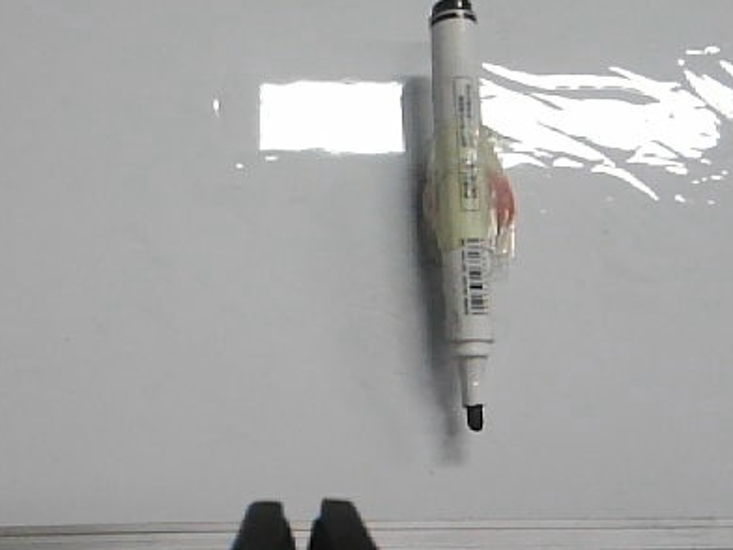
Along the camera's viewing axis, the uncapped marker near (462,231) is 11.4 inches out.
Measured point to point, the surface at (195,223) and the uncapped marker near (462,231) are 3.4 inches apart.
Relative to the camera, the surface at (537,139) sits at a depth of 12.9 inches.
